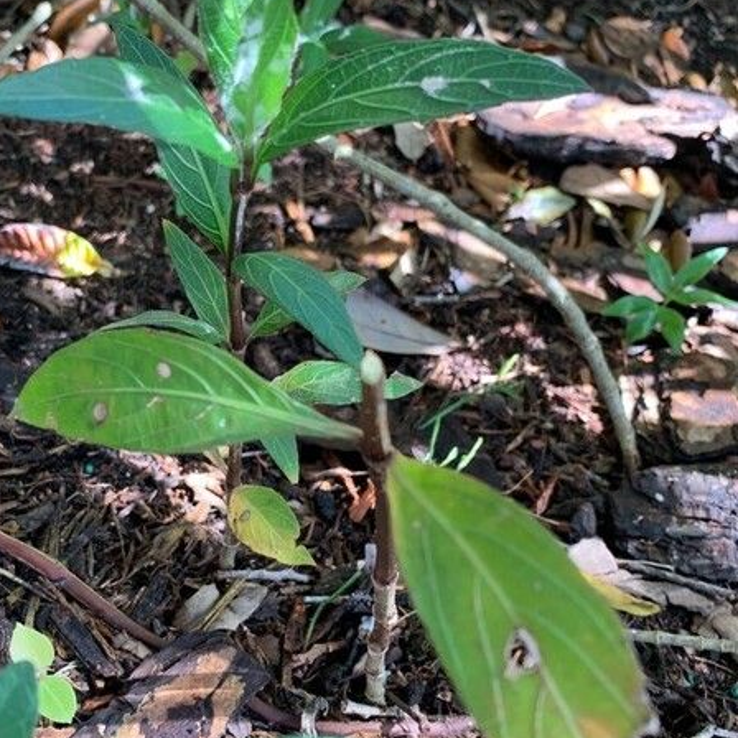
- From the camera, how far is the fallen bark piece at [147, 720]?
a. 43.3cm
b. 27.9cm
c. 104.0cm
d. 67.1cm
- d
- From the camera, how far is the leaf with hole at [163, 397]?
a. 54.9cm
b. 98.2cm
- a
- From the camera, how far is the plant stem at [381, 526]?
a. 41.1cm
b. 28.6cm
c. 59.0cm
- c
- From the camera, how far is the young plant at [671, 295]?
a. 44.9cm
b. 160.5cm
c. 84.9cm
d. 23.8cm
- c
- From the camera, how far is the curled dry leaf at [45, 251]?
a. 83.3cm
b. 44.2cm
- a
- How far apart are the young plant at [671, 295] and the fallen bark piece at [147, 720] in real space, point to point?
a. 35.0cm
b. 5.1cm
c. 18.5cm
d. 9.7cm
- a
